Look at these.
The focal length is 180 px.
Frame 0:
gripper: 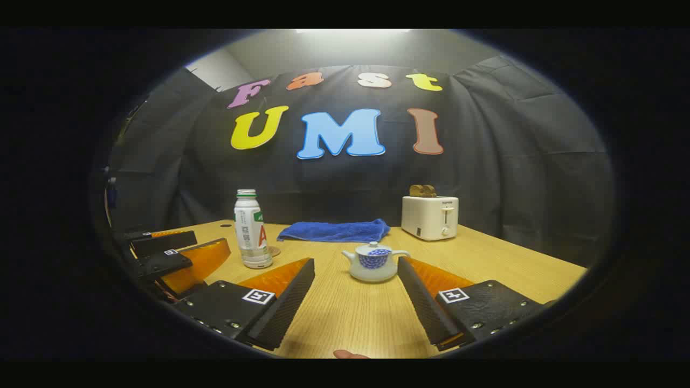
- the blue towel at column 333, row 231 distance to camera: 54 centimetres.
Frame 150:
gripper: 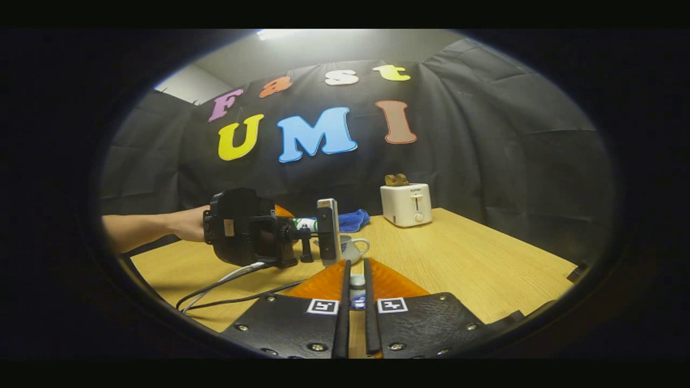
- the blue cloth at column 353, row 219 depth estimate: 62 centimetres.
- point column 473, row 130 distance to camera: 52 centimetres.
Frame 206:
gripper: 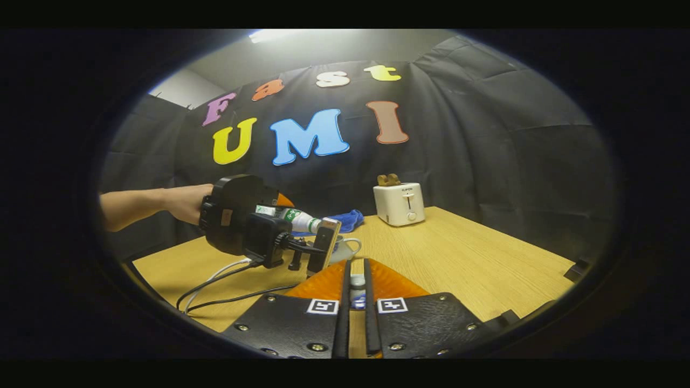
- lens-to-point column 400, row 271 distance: 27 centimetres.
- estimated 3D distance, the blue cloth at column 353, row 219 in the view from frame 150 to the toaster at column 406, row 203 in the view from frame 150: 21 centimetres.
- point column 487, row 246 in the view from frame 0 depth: 34 centimetres.
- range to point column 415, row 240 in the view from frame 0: 50 centimetres.
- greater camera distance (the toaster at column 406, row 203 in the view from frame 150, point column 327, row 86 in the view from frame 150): Point column 327, row 86 in the view from frame 150.
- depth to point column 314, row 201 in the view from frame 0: 72 centimetres.
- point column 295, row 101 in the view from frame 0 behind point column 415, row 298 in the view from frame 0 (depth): 64 centimetres.
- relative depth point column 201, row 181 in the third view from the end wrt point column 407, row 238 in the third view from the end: 22 centimetres.
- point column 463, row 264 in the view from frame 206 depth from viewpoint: 22 centimetres.
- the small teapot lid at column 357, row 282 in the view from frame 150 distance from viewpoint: 11 centimetres.
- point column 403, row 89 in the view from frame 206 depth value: 67 centimetres.
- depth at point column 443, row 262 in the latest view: 25 centimetres.
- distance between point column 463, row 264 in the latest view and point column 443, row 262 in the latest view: 4 centimetres.
